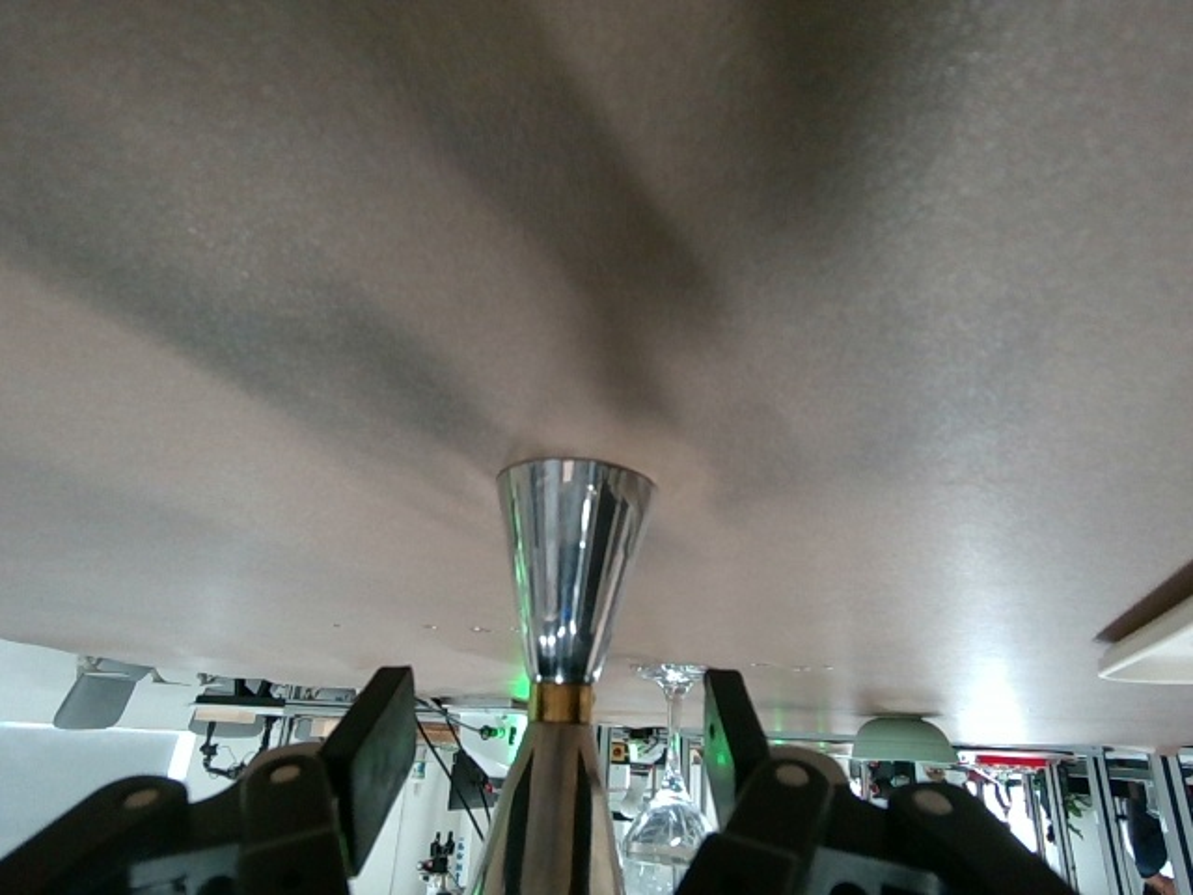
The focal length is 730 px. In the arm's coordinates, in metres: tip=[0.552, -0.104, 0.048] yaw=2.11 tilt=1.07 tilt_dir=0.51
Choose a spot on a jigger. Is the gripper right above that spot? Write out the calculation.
Jigger: pixel (571, 558)
Going straight down, the gripper lands at: (570, 495)
Offset right in the image ~ 0.002 m
Offset up in the image ~ 0.013 m (as if seen from straight overhead; perspective puts the point's pixel below the landing spot)
Image right, in the arm's axes = (cos(yaw), sin(yaw)) = (cos(2.11), sin(2.11)) = (-0.513, 0.858)
Image up, in the arm's axes = (-sin(yaw), cos(yaw)) = (-0.858, -0.513)
Move = offset right * image right + offset up * image up = 0.002 * (-0.513, 0.858) + 0.013 * (-0.858, -0.513) = (-0.012, -0.005) m
New position = tip + move = (0.552, -0.104) + (-0.012, -0.005) = (0.540, -0.109) m
Distance to move = sqrt((-0.012)**2 + (-0.005)**2) = 0.013 m
Lined up (within 0.02 m)? 0.013 < 0.02, so yes
